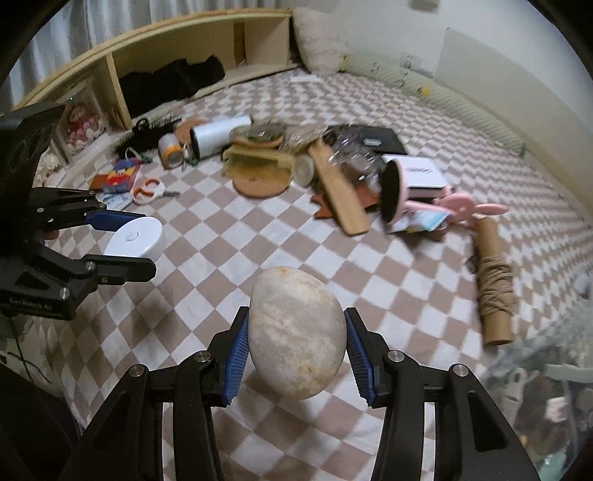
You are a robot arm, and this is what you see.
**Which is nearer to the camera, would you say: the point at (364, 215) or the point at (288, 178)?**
the point at (364, 215)

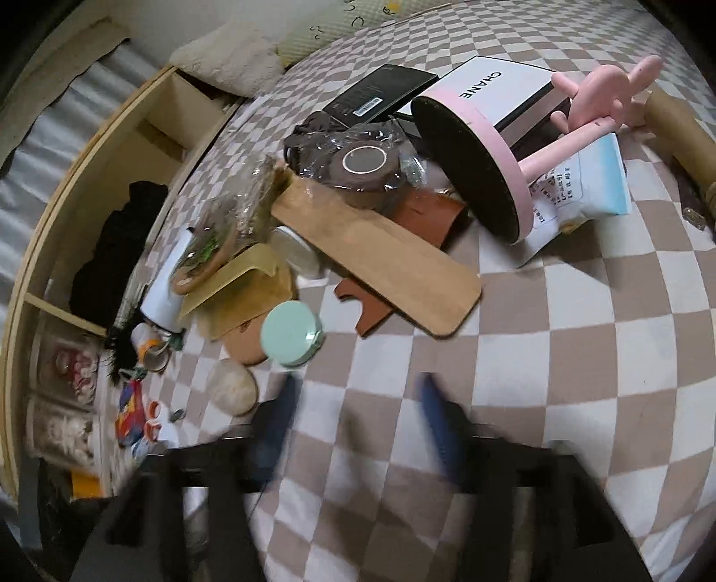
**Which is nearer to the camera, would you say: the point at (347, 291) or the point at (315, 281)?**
the point at (347, 291)

